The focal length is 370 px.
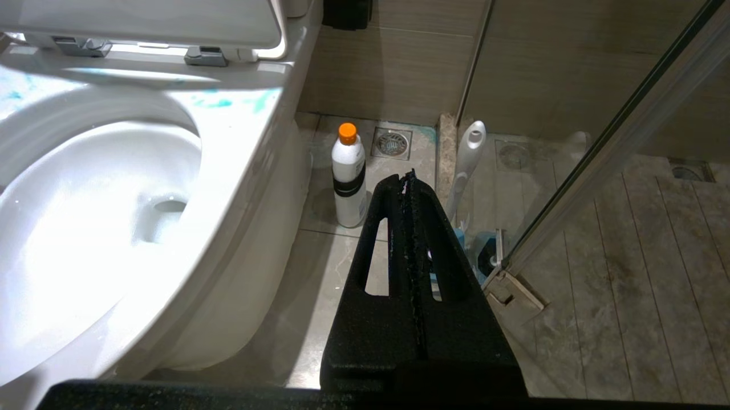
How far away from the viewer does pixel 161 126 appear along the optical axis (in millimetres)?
543

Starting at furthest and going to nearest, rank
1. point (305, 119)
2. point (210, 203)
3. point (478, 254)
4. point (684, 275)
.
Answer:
point (305, 119), point (684, 275), point (478, 254), point (210, 203)

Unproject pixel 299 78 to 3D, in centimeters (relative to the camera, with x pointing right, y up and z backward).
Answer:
(-10.0, 19.0, -53.5)

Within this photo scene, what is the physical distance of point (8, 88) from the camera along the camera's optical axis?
1.548 ft

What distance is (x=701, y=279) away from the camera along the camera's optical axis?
0.776 m

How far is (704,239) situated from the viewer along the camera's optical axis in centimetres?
82.1

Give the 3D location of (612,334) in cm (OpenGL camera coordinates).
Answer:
(48.4, -25.1, -71.6)

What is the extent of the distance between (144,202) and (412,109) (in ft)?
2.180

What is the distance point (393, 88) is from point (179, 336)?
0.741 meters

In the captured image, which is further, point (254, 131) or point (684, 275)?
point (684, 275)

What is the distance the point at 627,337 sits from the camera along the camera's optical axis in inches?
28.13

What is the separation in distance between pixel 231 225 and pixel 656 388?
0.800 m

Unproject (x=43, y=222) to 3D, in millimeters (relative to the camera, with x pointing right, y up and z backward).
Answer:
(-457, -22, -508)

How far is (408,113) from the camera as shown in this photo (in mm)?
987

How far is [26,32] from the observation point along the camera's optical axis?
0.482 metres

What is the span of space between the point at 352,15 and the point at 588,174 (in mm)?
635

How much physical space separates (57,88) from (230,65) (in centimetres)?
22.6

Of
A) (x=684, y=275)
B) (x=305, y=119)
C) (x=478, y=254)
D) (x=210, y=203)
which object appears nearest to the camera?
(x=210, y=203)

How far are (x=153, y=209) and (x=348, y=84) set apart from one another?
1.800ft

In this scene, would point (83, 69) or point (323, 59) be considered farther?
point (323, 59)

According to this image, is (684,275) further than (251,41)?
Yes

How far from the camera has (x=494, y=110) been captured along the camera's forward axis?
0.837 m

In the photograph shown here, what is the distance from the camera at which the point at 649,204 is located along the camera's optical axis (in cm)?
86.5
